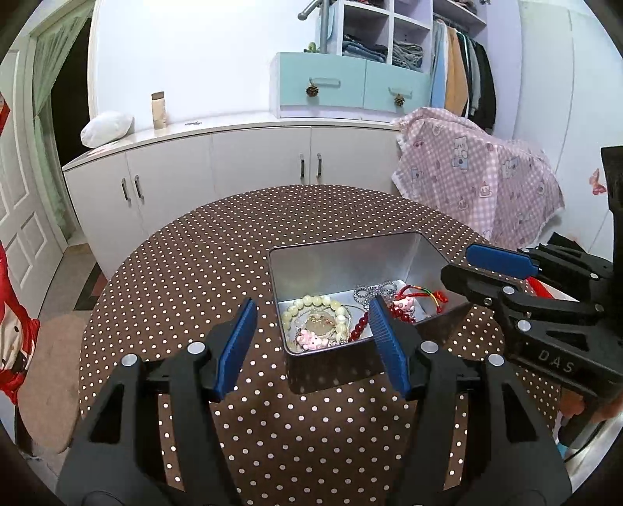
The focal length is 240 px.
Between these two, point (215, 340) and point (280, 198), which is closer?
point (215, 340)

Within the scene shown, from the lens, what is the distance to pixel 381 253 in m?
0.213

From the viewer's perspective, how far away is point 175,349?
6.54 inches

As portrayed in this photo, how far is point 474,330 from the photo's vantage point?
7.44 inches

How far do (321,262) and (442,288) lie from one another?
108 mm

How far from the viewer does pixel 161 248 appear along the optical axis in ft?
0.903

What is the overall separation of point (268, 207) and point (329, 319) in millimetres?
228

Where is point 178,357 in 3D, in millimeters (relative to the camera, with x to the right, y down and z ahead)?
(-44, 39, 64)

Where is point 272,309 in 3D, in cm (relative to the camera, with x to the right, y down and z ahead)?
(-3.7, 6.3, 21.4)

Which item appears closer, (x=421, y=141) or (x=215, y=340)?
(x=215, y=340)

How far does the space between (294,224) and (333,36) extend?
94.3 centimetres

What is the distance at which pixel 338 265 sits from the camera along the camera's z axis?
20.8cm

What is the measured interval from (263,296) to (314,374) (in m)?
0.112

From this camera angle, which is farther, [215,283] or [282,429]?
[215,283]

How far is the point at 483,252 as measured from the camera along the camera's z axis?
14.2 centimetres

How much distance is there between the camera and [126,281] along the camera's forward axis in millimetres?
220

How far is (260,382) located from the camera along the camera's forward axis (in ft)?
0.506

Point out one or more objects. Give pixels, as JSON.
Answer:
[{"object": "silver chain", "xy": [370, 289]}]
